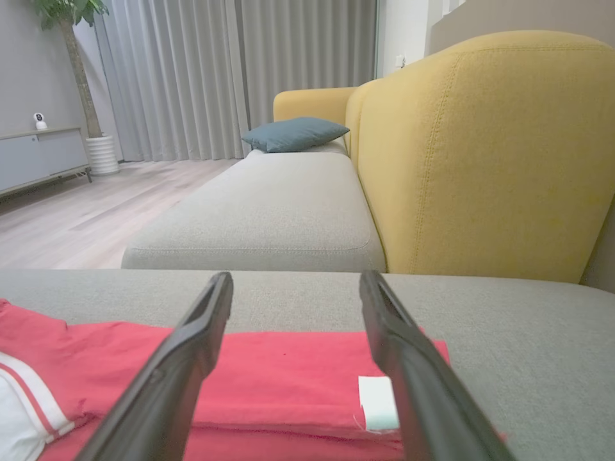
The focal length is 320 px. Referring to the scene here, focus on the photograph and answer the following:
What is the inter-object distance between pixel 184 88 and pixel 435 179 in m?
3.761

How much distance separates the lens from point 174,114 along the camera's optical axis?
3.665 m

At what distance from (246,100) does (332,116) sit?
1344 millimetres

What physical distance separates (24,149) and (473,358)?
2991mm

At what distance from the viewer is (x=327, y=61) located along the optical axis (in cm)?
339.5

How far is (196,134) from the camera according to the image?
146.65 inches

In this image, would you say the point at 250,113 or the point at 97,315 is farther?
the point at 250,113

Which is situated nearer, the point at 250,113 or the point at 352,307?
the point at 352,307

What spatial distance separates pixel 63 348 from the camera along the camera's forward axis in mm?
239

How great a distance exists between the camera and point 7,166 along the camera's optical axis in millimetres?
2040

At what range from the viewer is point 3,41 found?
7.819 ft

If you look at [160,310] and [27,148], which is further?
[27,148]

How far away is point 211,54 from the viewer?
134.73 inches

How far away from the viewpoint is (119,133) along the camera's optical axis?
3.775 meters

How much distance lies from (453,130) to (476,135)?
31 millimetres

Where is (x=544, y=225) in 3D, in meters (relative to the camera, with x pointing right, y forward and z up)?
(0.355, 0.486, 0.007)

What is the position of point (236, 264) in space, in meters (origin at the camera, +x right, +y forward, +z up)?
(-0.137, 0.600, -0.065)

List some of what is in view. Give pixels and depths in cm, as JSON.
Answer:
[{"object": "grey wall", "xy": [16, 64], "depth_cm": 250.6}, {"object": "blue pillow", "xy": [295, 134], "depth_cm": 166.6}]
